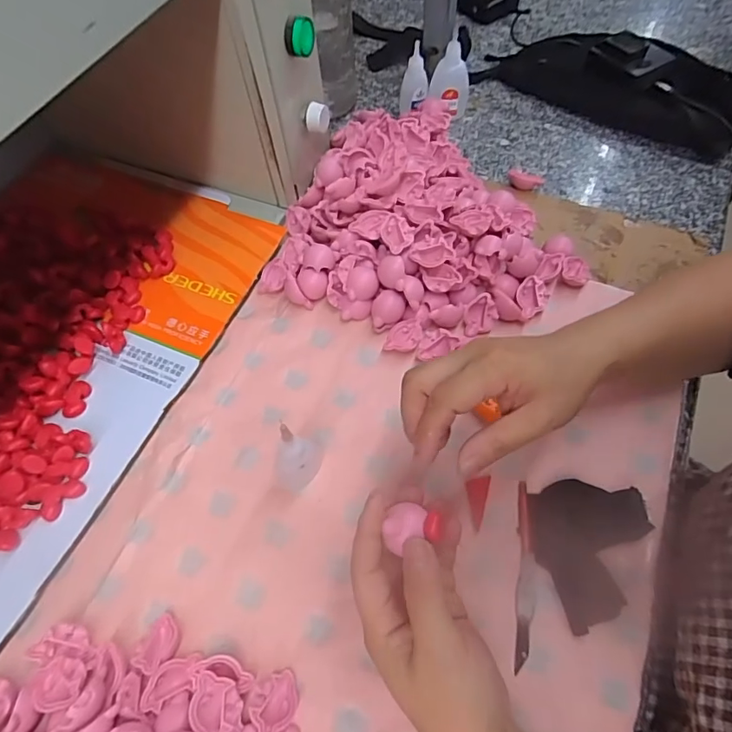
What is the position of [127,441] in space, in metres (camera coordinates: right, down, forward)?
(-0.180, 0.057, 0.375)

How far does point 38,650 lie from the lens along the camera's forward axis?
0.31 meters

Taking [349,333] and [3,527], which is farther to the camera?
[349,333]

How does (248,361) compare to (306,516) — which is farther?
(248,361)

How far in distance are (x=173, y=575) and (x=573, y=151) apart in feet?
1.86

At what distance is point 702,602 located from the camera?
0.26 m

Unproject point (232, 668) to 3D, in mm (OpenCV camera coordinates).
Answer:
(-82, 185, 298)

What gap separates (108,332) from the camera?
419 millimetres

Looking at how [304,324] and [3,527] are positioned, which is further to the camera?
[304,324]

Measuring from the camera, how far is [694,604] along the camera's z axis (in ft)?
0.87

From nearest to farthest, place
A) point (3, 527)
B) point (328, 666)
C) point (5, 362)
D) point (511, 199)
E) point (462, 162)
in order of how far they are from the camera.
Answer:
1. point (328, 666)
2. point (3, 527)
3. point (5, 362)
4. point (511, 199)
5. point (462, 162)

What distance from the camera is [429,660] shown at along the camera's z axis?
0.23 metres

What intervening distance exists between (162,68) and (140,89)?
0.03m

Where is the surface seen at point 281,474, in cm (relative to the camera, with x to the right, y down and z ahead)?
(-6.4, 8.3, 37.3)

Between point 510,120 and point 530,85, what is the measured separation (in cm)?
6.6

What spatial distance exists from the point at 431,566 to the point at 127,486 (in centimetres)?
24.6

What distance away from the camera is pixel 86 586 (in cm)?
33.9

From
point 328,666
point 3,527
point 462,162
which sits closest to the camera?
point 328,666

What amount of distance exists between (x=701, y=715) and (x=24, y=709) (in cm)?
37.0

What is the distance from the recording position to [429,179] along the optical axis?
1.590ft

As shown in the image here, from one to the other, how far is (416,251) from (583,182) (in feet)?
0.78

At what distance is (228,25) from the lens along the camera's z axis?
35.3 cm

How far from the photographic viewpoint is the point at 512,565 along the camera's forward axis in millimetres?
342
